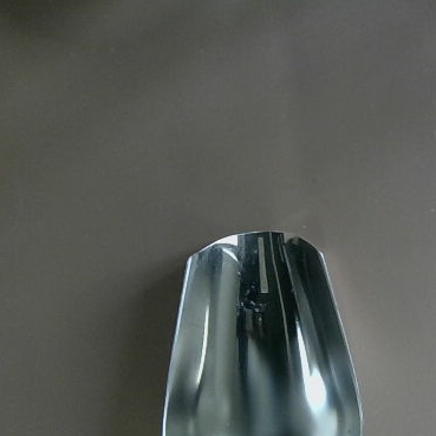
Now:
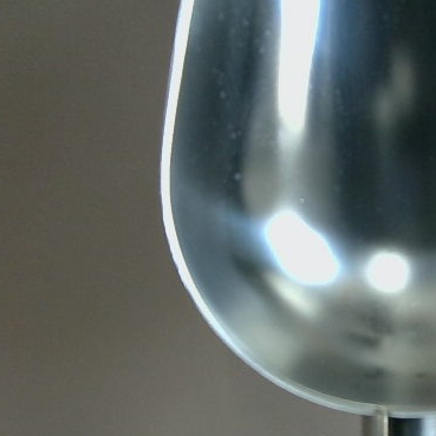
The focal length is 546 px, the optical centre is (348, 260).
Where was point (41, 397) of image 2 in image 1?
out of view
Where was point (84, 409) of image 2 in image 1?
out of view
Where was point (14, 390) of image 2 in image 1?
out of view
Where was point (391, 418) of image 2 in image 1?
on the gripper
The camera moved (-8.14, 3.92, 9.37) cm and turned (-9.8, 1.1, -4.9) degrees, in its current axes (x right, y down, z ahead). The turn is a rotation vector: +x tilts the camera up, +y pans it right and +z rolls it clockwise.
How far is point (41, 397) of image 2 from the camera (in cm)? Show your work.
In image 1: out of view, so can't triangulate
Estimated depth ≈ 23.1 cm
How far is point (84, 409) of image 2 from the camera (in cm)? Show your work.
In image 1: out of view, so can't triangulate
Estimated depth ≈ 23.3 cm
